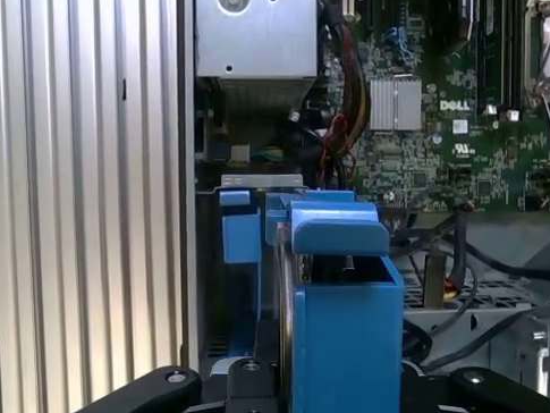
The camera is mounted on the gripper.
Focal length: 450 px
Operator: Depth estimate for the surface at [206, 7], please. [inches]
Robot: 8.9in
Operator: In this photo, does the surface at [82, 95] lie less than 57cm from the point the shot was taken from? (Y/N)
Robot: Y
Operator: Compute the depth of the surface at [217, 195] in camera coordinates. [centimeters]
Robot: 24.6cm
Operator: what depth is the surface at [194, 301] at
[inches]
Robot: 9.2in
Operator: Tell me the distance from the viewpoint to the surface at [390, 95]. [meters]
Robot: 0.376m
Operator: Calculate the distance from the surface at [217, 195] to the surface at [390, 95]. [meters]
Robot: 0.202m
